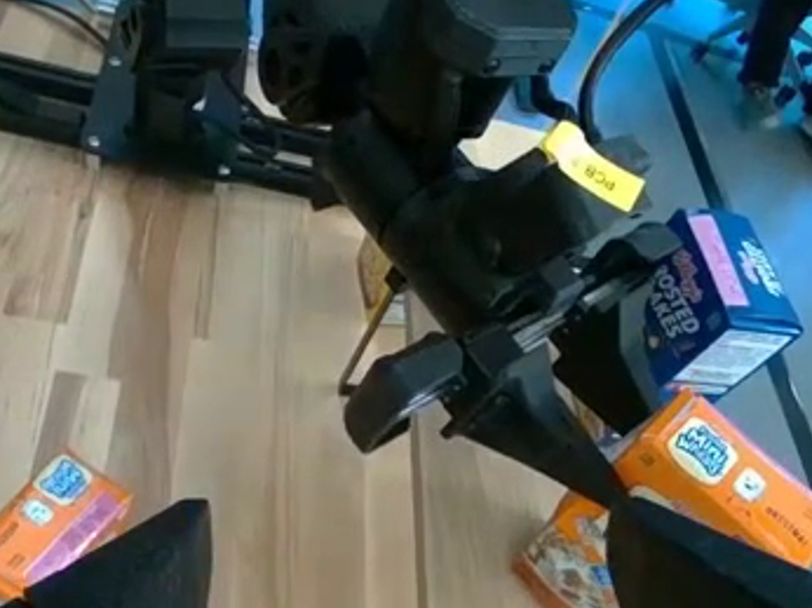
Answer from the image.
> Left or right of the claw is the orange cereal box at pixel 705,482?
right
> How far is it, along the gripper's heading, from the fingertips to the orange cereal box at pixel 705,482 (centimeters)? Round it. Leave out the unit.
15
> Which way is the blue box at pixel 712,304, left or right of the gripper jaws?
right
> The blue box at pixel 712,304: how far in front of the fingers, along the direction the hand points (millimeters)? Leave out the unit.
243
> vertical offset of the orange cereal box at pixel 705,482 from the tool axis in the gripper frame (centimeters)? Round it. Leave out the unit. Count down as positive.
7
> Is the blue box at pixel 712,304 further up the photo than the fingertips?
yes
